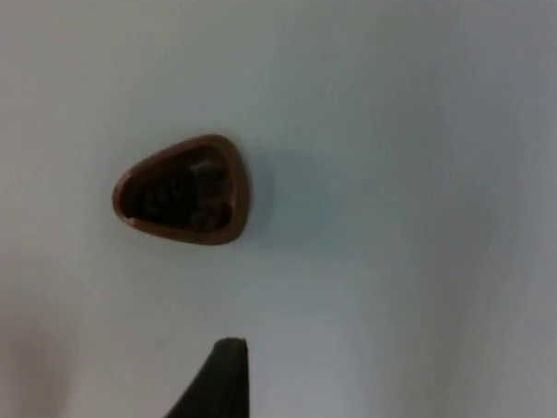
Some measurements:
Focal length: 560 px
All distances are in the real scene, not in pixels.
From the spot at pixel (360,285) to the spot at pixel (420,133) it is 113 millimetres.
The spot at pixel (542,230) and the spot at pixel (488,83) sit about 106 millimetres from each other.
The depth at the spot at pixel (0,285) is 404 millimetres.
